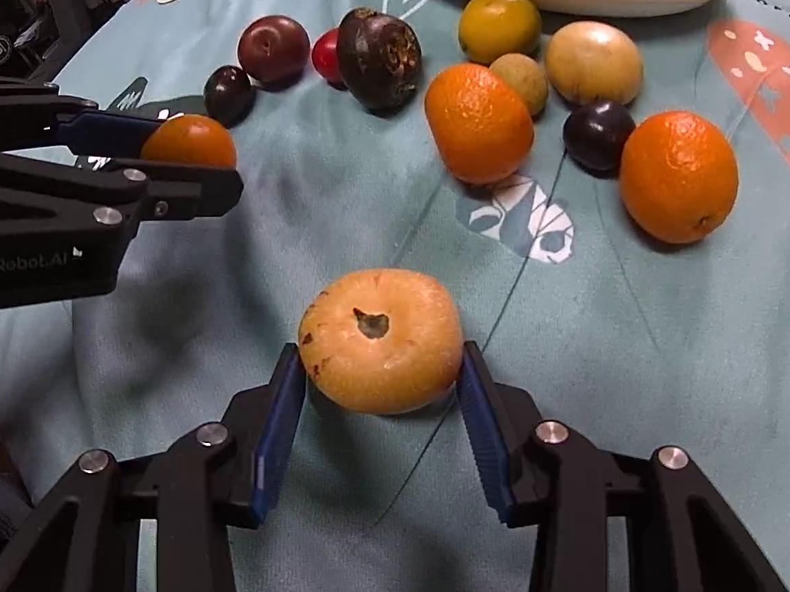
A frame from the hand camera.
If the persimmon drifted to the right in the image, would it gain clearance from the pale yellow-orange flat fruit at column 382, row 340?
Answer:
No
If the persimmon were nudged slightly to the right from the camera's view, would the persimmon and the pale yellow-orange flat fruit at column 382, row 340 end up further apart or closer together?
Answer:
Closer together
